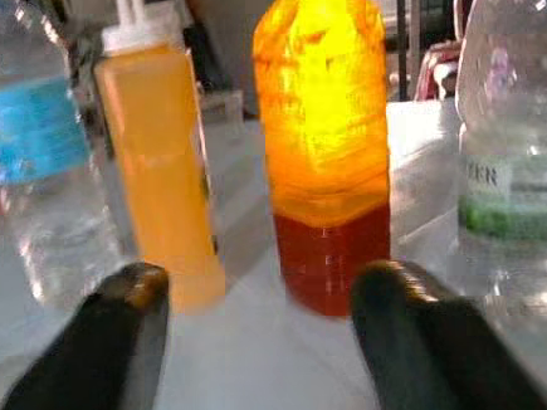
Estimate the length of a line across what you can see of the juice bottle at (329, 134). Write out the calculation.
Physical size ≈ 5.9 cm
Opposite edges: (264, 137), (386, 132)
Apparent size = √((386 - 264)² + (137 - 132)²) = 122 px
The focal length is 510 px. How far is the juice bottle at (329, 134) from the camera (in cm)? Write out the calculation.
Depth = focal length × physical size / apparent size = 510 × 5.9 / 122 = 24.7 cm
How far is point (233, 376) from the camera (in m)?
0.248
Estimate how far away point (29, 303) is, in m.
0.342
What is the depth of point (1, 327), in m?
0.321
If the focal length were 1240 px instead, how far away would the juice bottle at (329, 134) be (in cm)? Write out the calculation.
Depth = focal length × physical size / apparent size = 1240 × 5.9 / 122 = 60.0 cm
